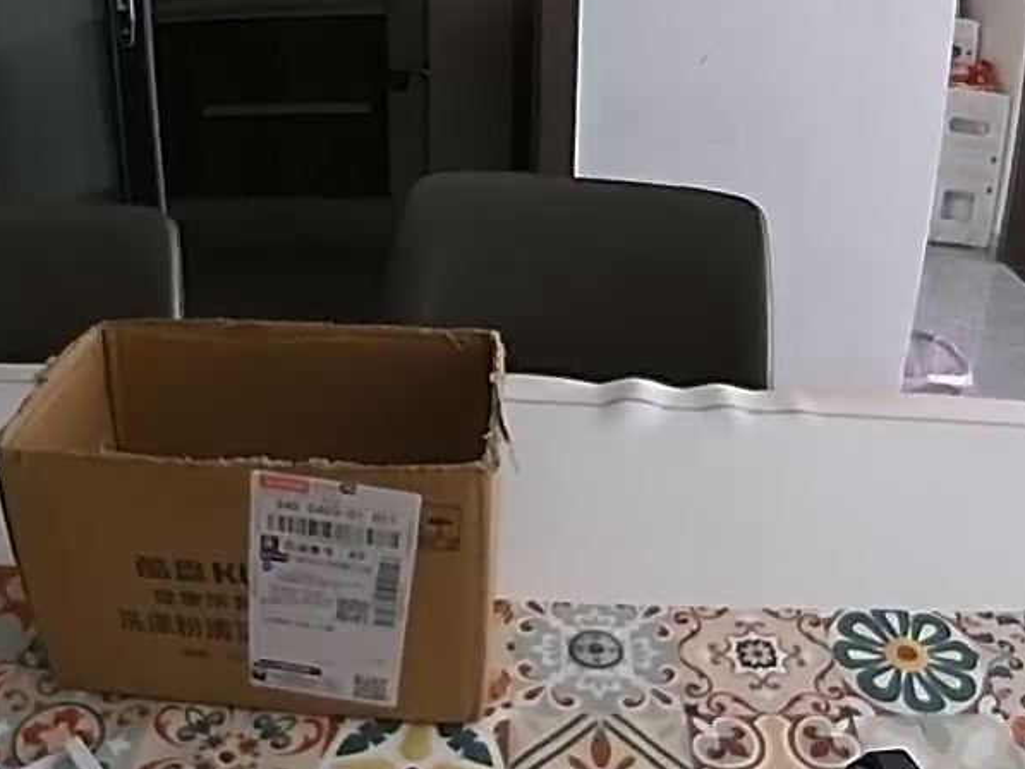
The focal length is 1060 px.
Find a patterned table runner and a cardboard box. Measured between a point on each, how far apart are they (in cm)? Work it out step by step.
Patterned table runner: at (658, 754), depth ≈ 50.5 cm
Cardboard box: at (390, 397), depth ≈ 58.7 cm
Gap across the image ≈ 22.6 cm
Depth gap = 58.7 − 50.5 = 8.2 cm
Total distance = √(gap across the image² + depth gap²) = √(22.6² + 8.2²) = 24.0 cm
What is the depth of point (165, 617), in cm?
50.2
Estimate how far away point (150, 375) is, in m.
0.597
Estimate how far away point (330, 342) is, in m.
0.574
